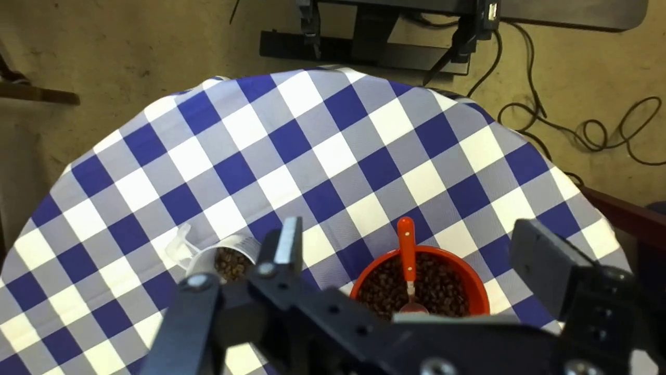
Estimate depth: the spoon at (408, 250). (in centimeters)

It's roughly 42.3 cm from the lens.

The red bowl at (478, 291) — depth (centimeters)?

Close to 42.3 cm.

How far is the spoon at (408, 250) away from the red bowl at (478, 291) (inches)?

It comes to 3.6 in.

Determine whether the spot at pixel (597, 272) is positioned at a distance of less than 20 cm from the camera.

yes

